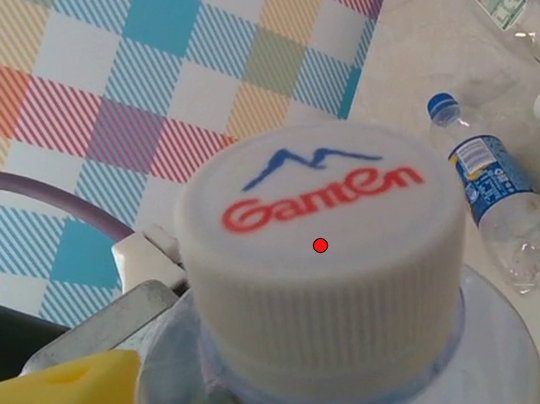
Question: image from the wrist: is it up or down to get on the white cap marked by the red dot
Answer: up

